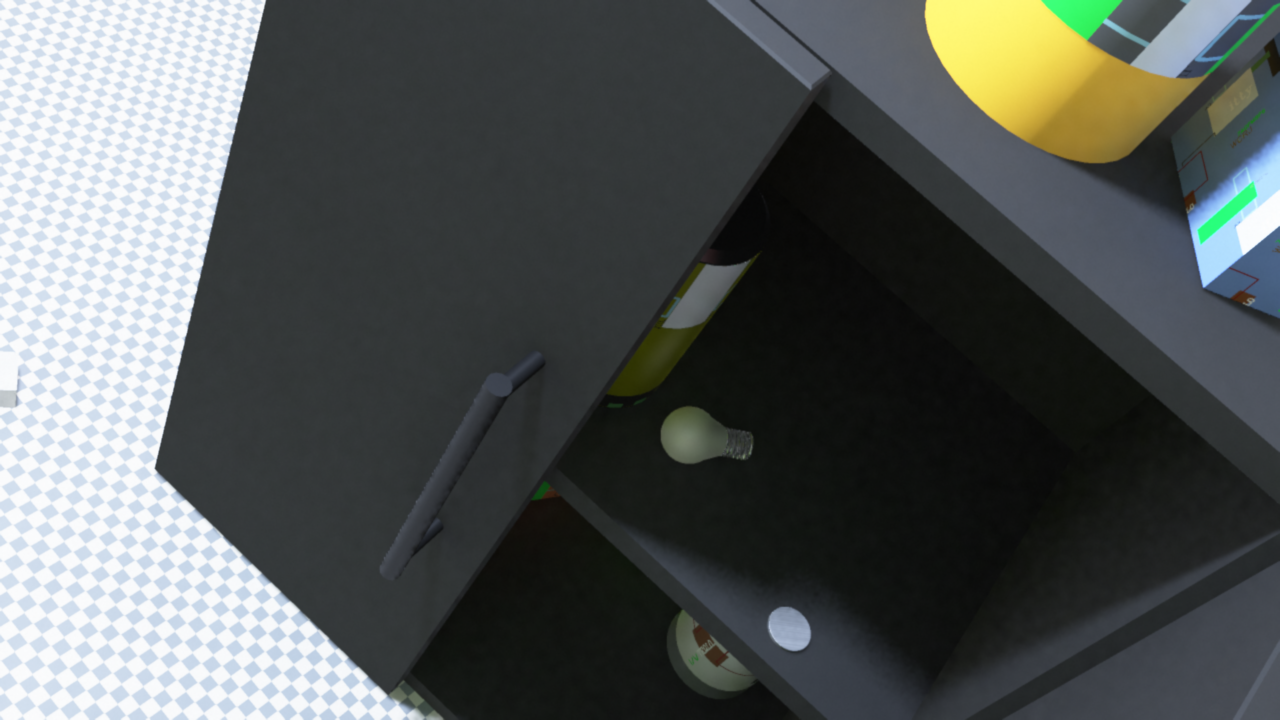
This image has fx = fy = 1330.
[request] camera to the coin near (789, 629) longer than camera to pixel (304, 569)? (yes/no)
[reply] No.
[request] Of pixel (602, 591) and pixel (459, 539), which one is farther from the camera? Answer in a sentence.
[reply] Out of pixel (459, 539) and pixel (602, 591), the one further from the camera is pixel (602, 591).
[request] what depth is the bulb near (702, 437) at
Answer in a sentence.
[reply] The bulb near (702, 437) is at a depth of 0.610 metres.
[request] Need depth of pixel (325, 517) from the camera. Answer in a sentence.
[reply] The estimated depth of pixel (325, 517) from the camera is 0.716 metres.
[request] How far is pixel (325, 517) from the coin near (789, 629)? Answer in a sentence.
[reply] Pixel (325, 517) and the coin near (789, 629) sit about 0.266 metres from each other.
